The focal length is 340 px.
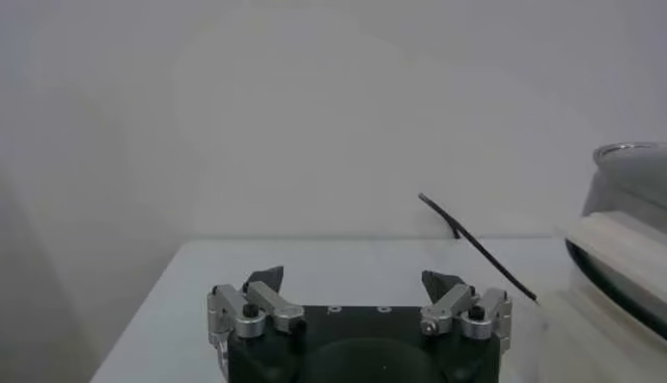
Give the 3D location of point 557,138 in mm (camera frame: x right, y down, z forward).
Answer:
(345, -84, 529)

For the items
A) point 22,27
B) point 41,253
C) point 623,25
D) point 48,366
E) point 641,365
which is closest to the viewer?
point 641,365

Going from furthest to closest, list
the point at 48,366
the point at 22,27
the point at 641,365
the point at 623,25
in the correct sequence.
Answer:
the point at 48,366 → the point at 623,25 → the point at 22,27 → the point at 641,365

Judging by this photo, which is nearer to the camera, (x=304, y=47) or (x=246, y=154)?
(x=304, y=47)

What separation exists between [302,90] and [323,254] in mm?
239

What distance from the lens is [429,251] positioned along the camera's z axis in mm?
533

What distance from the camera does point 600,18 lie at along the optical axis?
1.519 feet

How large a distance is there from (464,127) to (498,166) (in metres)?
0.090

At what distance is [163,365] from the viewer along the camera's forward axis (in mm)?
314

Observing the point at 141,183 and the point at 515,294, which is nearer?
the point at 515,294

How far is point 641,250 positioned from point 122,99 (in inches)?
21.84

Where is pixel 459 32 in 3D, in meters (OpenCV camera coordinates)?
(0.167, -0.217, 0.461)

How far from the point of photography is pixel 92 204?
0.504m

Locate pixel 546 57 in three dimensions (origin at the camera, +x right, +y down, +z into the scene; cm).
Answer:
(29.8, -19.0, 47.8)

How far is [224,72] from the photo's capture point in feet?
1.511

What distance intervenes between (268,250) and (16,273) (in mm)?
397

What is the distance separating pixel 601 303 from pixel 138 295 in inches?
23.90

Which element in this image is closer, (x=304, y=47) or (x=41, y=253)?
(x=304, y=47)

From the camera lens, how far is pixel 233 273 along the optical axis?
0.459 metres

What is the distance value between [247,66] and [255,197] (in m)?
0.188

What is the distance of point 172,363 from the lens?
1.040 ft

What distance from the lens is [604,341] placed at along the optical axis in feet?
0.666

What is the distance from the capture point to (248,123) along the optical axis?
487mm
